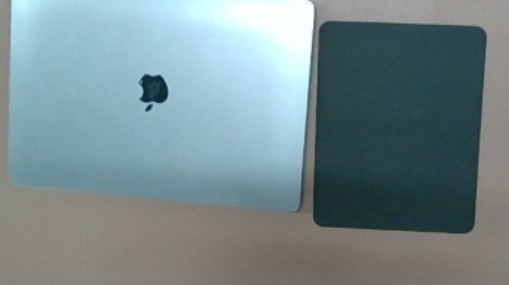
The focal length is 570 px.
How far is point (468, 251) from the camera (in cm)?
57.8
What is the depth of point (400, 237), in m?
0.580
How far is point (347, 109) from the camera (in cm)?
56.8
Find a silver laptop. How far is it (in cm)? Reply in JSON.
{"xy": [152, 91], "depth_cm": 56.6}
